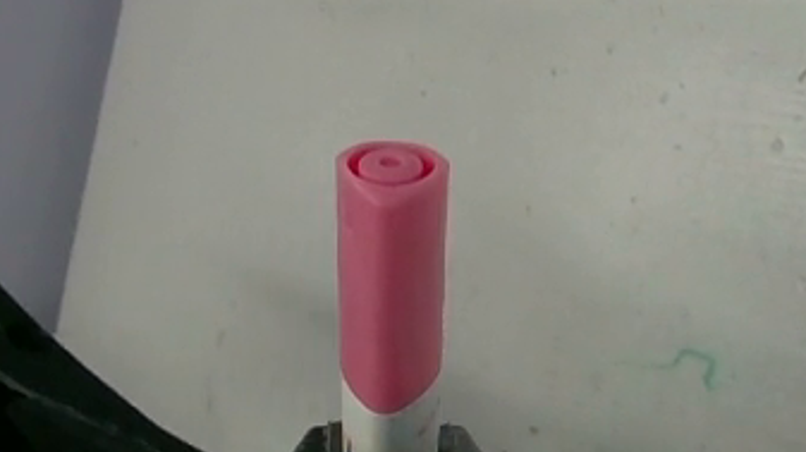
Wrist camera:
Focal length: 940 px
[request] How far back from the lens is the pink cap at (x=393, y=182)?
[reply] About 9.7 cm
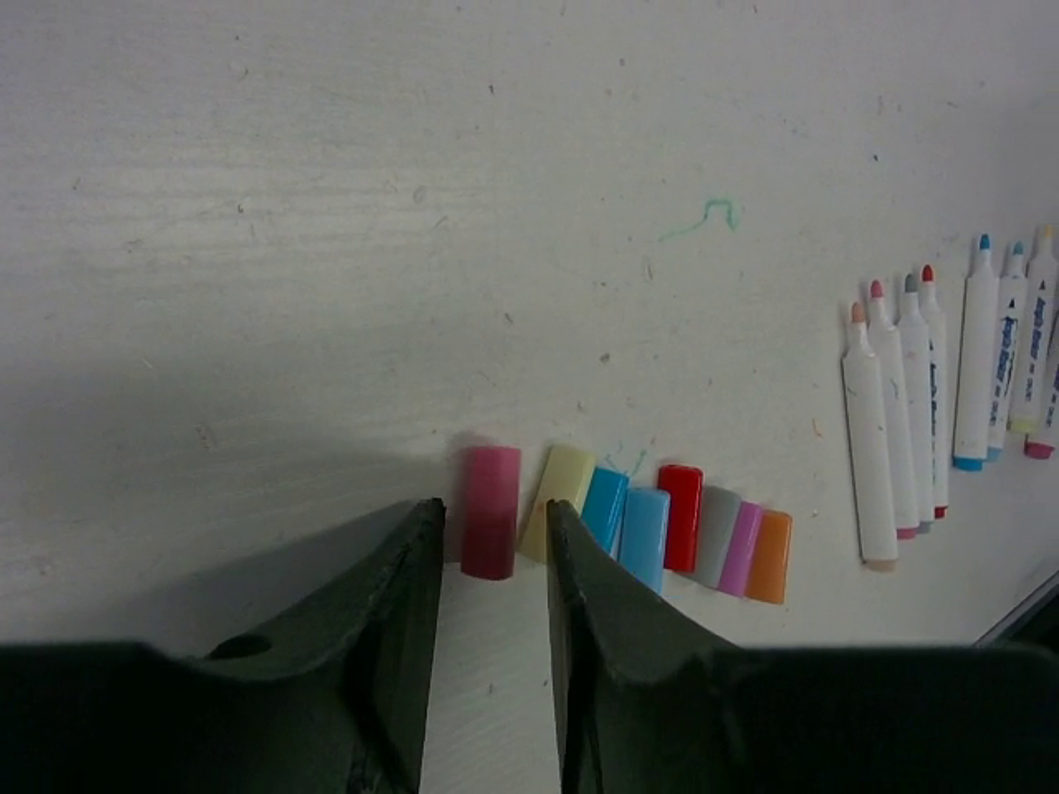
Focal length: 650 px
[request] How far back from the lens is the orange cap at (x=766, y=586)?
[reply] About 21.8 cm
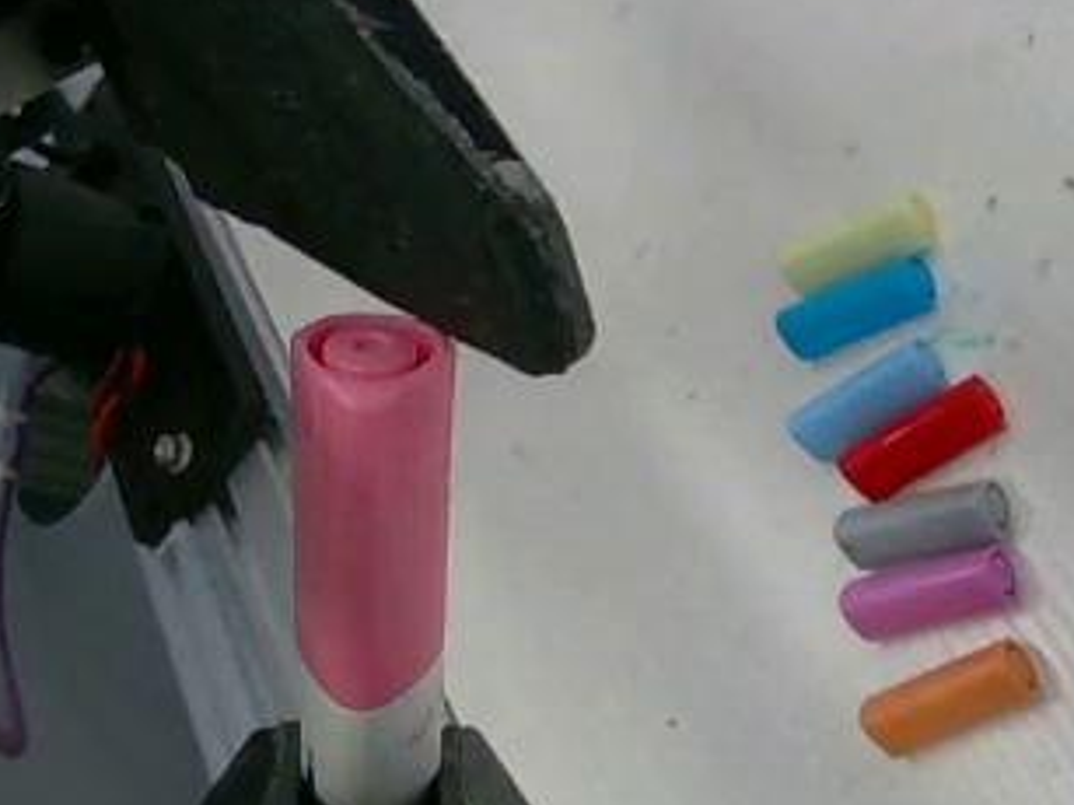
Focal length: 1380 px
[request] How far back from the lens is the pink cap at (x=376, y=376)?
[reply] About 9.6 cm
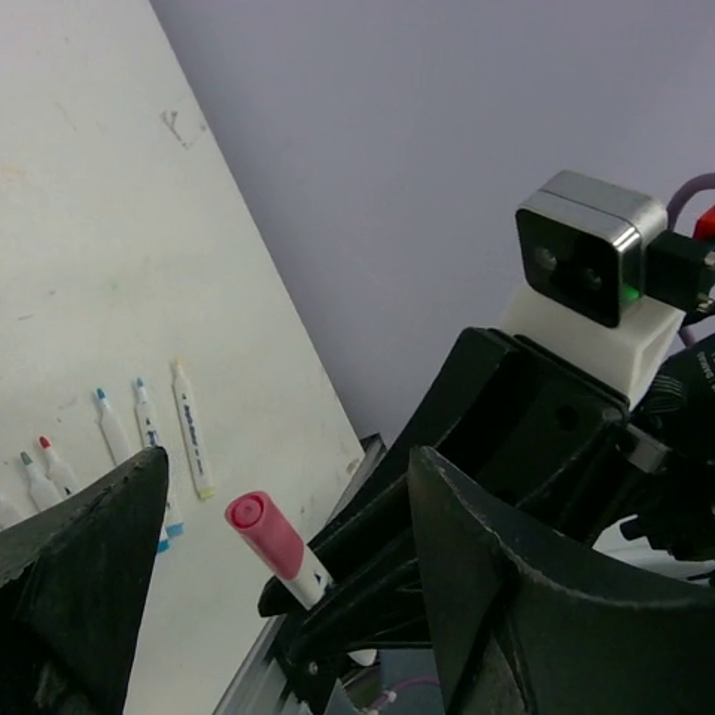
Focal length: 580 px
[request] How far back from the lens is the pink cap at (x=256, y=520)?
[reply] About 14.6 cm
